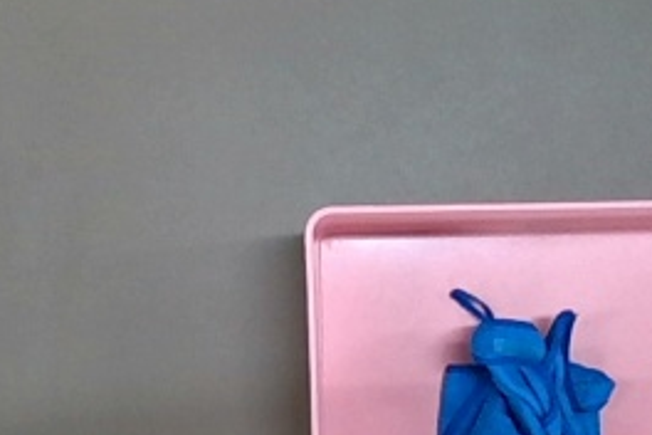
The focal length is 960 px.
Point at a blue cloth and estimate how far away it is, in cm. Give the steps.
Location: (522, 409)
Edges: (441, 415), (598, 434)
Apparent span = √((598 − 441)² + (434 − 415)²) = 158 px
Actual span ≈ 10.0 cm
Distance = focal length × actual span ÷ apparent span = 960 × 10.0 ÷ 158 = 60.8 cm
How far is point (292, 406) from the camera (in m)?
0.636
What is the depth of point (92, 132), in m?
0.615
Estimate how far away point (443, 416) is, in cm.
63.5
